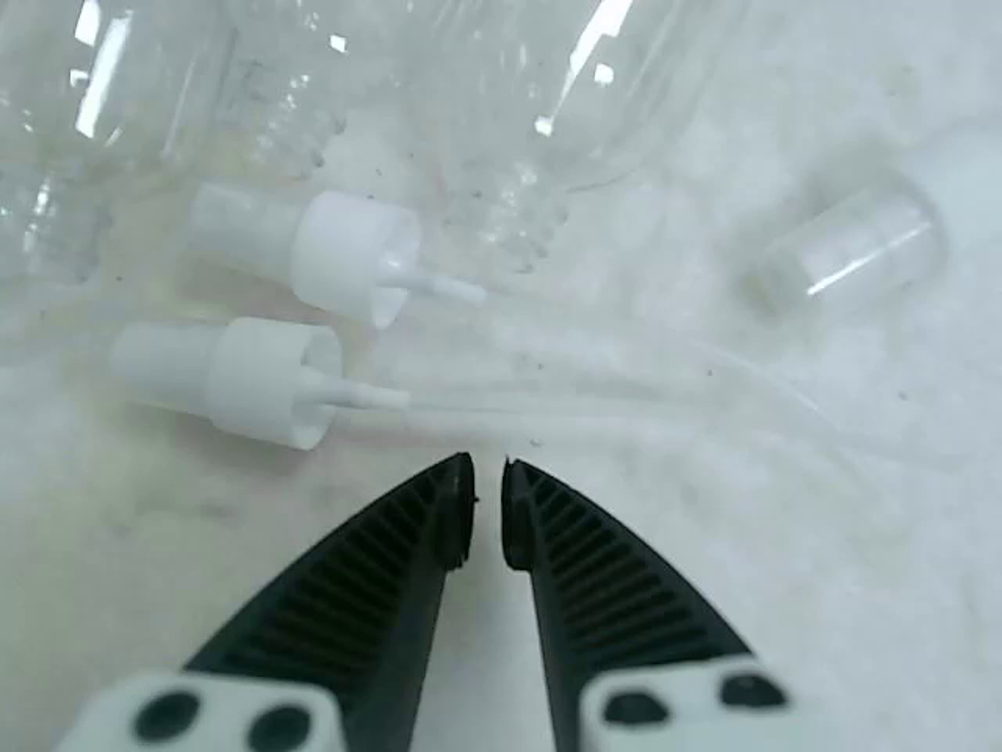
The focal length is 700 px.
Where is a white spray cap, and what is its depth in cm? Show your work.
Location: (342, 249)
Edges: (195, 204), (484, 297)
Apparent size = √((484 - 195)² + (297 - 204)²) = 304 px
Physical size ≈ 5.7 cm
Depth = focal length · physical size / apparent size = 700 · 5.7 / 304 = 13.1 cm
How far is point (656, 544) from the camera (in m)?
0.14
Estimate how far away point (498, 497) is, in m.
0.14
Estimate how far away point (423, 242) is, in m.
0.15
